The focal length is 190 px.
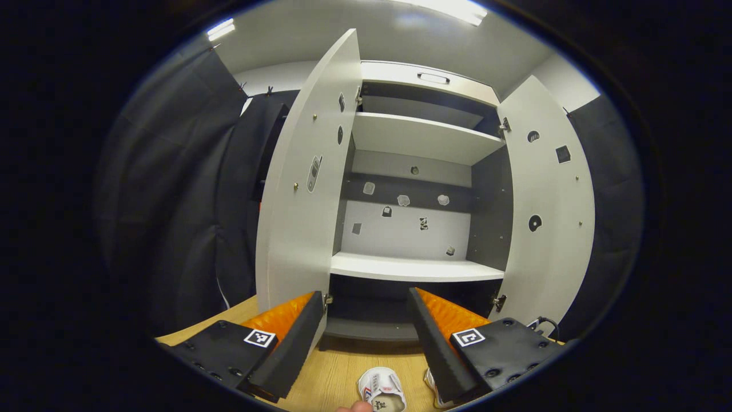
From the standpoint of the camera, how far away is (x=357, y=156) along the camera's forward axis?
2.253 ft

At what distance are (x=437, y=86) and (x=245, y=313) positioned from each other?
1.185 m

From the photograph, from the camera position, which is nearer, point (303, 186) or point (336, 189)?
point (303, 186)

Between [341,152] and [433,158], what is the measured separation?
464mm

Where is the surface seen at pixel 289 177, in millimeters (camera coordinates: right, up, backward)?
(-71, 35, -160)

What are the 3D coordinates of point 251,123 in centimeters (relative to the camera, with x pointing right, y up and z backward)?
(-68.7, 59.1, -84.1)

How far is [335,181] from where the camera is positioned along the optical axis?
345mm

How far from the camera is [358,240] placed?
2.227 ft

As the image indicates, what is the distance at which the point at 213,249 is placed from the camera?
0.668m

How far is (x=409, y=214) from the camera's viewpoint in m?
0.674

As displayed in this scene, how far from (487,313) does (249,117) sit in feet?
5.120

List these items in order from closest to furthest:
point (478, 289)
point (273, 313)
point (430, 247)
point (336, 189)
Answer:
point (273, 313) → point (336, 189) → point (478, 289) → point (430, 247)

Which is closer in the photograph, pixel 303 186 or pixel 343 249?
pixel 303 186

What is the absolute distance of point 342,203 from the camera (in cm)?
59.0

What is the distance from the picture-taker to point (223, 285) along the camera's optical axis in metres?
0.696

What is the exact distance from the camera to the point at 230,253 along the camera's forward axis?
0.760m

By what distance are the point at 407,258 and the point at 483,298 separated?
12.84 inches

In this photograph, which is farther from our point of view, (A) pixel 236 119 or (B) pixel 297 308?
(A) pixel 236 119

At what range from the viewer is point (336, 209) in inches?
15.07

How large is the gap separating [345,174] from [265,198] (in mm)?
426

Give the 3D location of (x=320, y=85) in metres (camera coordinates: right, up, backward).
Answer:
(-0.056, 0.178, -0.176)

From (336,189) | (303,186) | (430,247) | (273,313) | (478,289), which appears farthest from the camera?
(430,247)

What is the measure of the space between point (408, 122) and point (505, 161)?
33.3 cm
